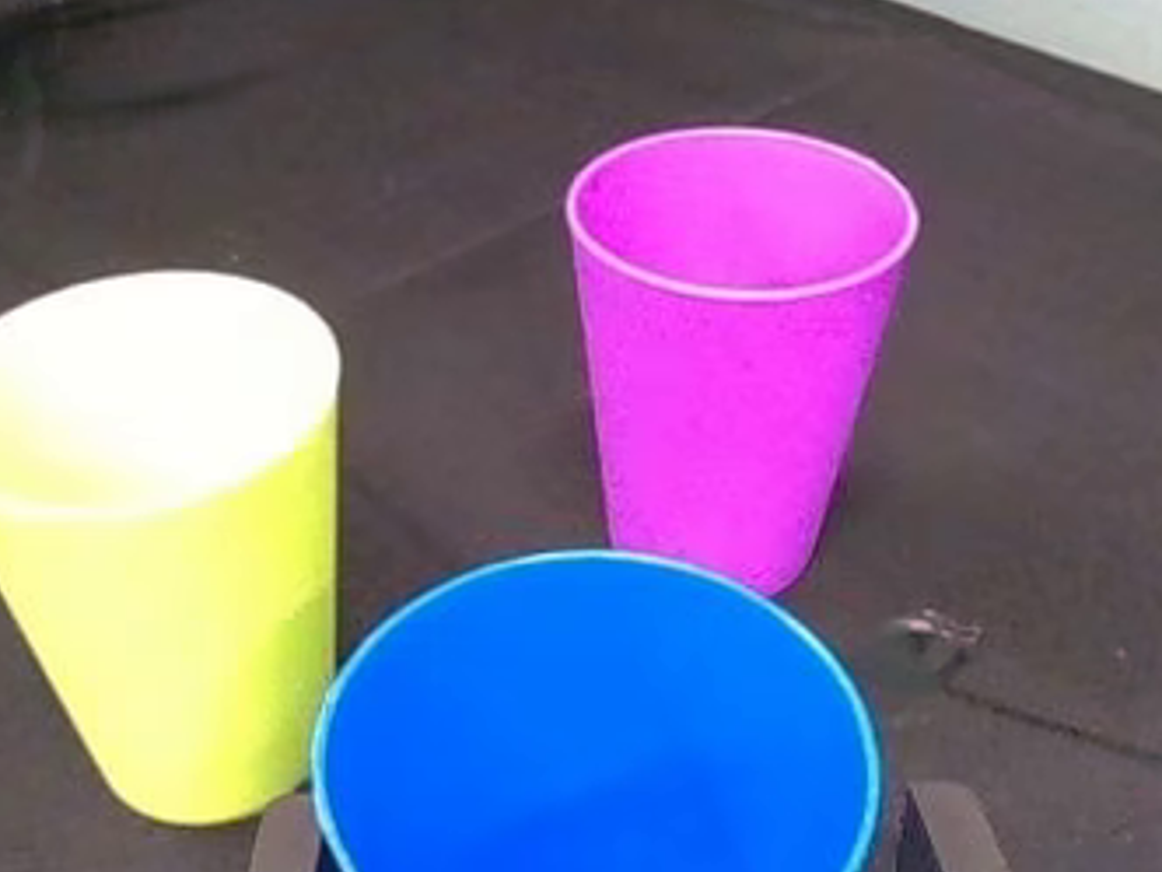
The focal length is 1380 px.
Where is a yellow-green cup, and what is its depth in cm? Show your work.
Pixel: (134, 432)
Opposite edges: (122, 796), (129, 277)
Span in the image = √((129 − 122)² + (796 − 277)²) = 519 px
Physical span ≈ 9.0 cm
Distance = focal length × physical span / span in the image = 1380 × 9.0 / 519 = 23.9 cm
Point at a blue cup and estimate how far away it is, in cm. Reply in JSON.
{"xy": [600, 775], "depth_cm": 19.1}
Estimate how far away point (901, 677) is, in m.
0.270
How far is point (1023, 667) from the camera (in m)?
0.272
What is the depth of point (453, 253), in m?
0.399
